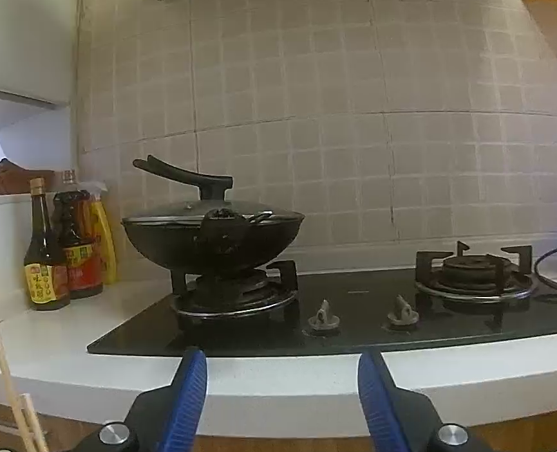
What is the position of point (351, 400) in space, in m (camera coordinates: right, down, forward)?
(0.066, 0.157, 0.330)

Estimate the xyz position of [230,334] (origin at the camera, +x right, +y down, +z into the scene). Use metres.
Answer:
(-0.064, 0.141, 0.504)

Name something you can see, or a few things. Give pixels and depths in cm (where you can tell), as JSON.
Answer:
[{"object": "lidded wok", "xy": [213, 232]}, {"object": "white counter", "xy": [351, 380]}, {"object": "black gas hob", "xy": [351, 309], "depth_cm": 55.8}, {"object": "chopsticks", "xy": [13, 393]}]

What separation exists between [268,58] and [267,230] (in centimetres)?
52.5

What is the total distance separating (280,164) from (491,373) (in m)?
0.69

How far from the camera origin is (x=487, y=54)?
0.82 metres

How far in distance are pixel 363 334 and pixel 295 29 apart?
2.472 feet

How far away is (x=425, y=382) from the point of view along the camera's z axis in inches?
13.00

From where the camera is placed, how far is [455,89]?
0.85 m

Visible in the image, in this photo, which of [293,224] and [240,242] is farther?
[293,224]

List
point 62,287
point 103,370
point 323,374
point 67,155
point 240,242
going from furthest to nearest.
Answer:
1. point 67,155
2. point 62,287
3. point 240,242
4. point 103,370
5. point 323,374

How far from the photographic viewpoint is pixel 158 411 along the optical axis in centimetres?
8.4

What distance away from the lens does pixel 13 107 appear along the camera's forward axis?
839 mm

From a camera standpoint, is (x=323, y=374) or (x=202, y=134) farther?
(x=202, y=134)

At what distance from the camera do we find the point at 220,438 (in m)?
0.36

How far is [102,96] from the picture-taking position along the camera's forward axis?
971 mm

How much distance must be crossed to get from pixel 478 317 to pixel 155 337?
43.7 centimetres

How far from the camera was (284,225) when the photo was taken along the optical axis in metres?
0.60
